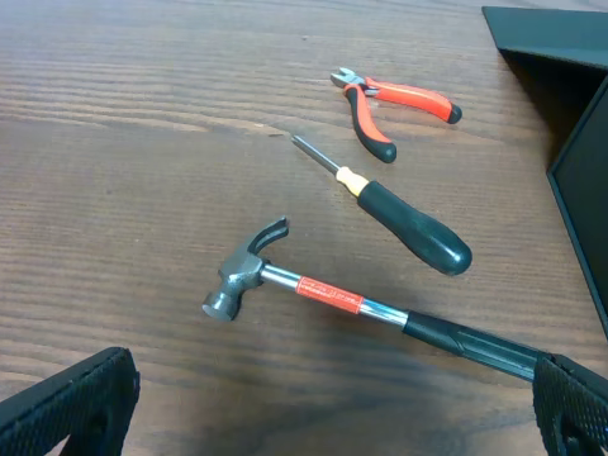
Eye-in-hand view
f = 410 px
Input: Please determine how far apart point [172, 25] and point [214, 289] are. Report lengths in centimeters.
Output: 29.0 cm
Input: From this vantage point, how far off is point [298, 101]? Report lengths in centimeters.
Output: 32.4 cm
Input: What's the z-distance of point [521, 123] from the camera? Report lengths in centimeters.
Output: 30.3 cm
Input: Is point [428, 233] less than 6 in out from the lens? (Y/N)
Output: N
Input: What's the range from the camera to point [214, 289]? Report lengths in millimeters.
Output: 228 mm
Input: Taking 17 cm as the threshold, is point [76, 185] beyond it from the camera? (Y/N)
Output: Y
